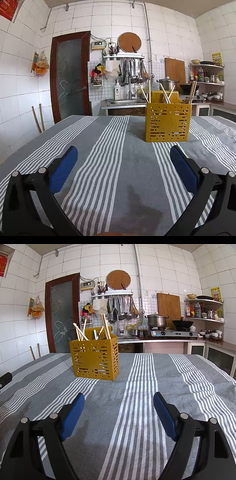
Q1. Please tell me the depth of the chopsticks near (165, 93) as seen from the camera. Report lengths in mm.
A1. 302 mm

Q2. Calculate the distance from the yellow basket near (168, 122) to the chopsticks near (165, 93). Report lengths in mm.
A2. 93 mm

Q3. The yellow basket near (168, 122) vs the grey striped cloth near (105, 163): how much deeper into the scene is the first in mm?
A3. 78 mm

